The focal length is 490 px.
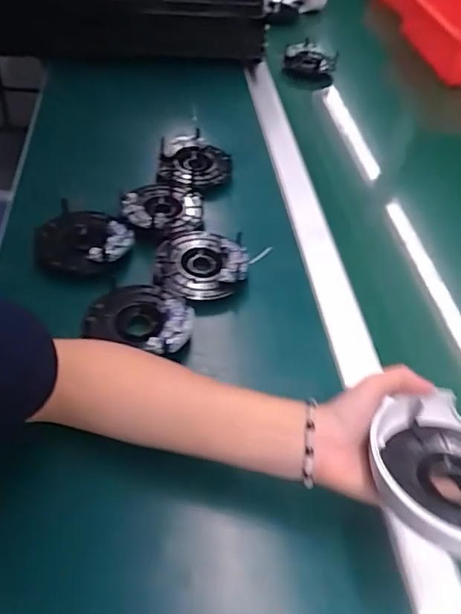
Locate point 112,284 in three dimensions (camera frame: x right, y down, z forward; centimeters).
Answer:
(-12.1, -2.3, 50.6)

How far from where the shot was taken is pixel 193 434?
35.3 cm

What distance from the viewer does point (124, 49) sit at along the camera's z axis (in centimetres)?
86.6

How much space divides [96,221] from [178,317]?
179mm

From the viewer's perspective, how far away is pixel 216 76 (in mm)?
820

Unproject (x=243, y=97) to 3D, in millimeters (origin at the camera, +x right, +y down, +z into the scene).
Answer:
(22, -348, 817)

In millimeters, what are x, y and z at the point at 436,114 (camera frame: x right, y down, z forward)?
(466, -436, 1115)

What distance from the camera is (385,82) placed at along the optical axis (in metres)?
1.12

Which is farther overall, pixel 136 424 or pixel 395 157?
pixel 395 157

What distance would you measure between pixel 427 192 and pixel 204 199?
1033mm

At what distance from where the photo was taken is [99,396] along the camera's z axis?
356 millimetres

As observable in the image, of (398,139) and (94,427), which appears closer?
(94,427)

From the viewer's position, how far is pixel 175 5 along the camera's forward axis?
84.6cm

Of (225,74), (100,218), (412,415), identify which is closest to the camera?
(412,415)

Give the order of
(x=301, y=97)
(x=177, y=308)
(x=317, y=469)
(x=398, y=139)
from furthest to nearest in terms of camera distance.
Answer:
(x=398, y=139) → (x=301, y=97) → (x=177, y=308) → (x=317, y=469)

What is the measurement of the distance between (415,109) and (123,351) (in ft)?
3.44

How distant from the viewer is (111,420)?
14.34 inches

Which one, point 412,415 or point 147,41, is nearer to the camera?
point 412,415

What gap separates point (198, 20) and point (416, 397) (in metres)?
0.77

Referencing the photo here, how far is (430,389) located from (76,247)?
0.39 meters

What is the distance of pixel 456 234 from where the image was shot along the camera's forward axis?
1.47m

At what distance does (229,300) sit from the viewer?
0.52m

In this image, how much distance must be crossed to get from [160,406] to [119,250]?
0.23 meters
